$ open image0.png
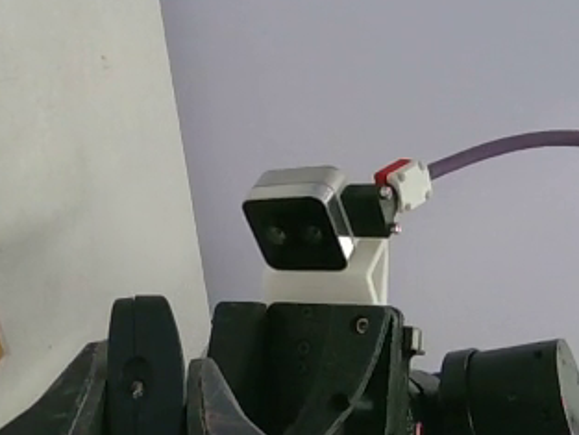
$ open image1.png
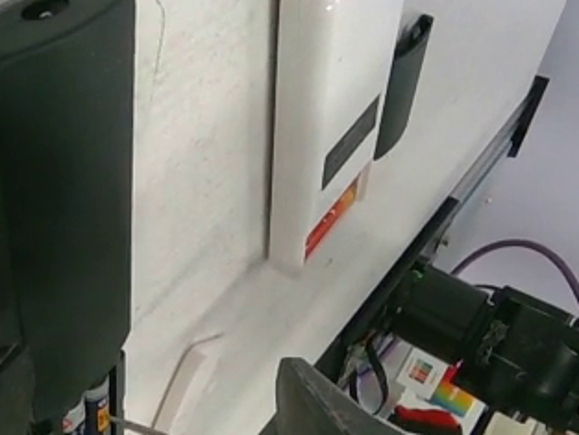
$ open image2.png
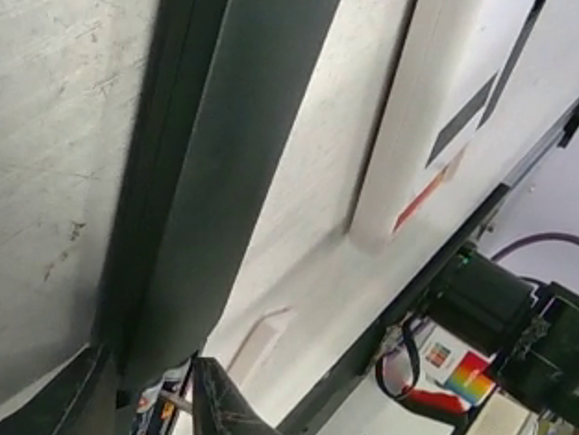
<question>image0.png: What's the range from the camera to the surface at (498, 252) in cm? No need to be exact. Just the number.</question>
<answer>82</answer>
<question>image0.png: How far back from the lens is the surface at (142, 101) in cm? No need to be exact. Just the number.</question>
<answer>67</answer>
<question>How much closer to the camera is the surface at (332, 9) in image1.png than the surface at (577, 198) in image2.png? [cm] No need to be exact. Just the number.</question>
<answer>63</answer>
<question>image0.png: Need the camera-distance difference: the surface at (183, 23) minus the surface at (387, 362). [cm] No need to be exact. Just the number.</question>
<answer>50</answer>
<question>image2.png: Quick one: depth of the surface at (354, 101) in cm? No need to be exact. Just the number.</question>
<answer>21</answer>
